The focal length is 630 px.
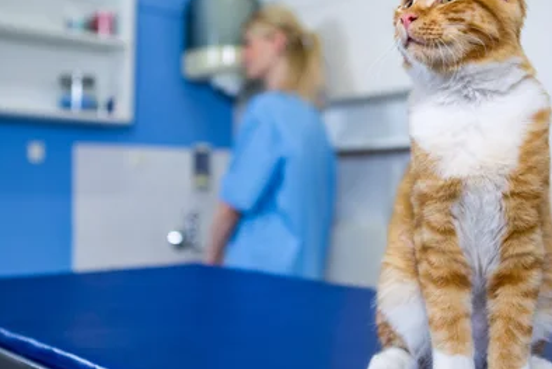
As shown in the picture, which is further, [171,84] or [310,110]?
[171,84]

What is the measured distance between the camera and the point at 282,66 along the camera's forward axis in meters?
2.26

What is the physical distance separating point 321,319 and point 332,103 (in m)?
1.53

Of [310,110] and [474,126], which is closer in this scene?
[474,126]

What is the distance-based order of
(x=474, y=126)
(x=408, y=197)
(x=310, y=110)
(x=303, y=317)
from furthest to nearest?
1. (x=310, y=110)
2. (x=303, y=317)
3. (x=408, y=197)
4. (x=474, y=126)

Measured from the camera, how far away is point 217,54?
2598 mm

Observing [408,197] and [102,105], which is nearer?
[408,197]

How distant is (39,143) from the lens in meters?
2.47

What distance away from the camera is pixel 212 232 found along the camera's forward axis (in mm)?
2151

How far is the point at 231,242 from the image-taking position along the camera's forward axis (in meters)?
2.18

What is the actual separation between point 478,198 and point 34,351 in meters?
0.61

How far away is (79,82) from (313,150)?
3.35 ft

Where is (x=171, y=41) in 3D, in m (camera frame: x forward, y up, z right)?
(2.83, 0.64, -0.46)

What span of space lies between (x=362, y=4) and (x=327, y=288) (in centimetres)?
130

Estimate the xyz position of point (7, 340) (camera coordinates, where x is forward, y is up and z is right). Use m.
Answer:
(0.92, -0.22, -0.37)

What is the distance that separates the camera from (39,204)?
2482mm

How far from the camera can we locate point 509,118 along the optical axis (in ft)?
1.85

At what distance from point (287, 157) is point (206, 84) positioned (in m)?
1.07

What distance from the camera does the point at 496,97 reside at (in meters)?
0.58

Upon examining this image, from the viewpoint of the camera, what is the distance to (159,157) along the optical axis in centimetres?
277

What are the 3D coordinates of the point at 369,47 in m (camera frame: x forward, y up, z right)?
(2.25, 0.50, 0.34)

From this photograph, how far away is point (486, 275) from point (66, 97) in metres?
2.13

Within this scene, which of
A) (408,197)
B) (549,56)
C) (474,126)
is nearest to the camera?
(474,126)
